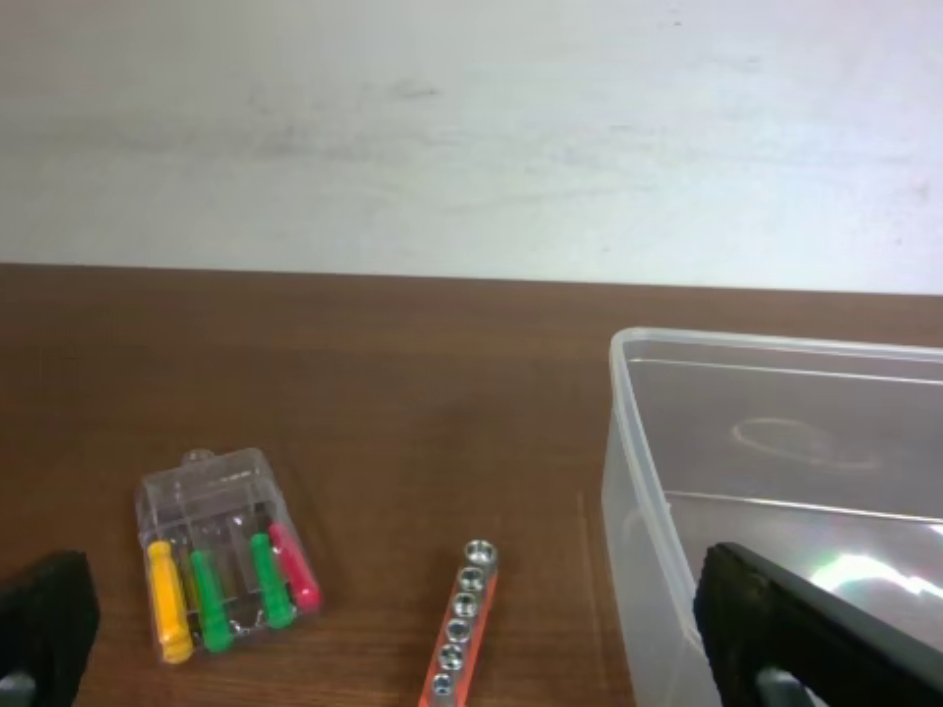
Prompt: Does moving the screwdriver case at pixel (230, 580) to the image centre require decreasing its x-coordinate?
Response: no

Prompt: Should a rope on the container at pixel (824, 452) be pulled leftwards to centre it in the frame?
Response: yes

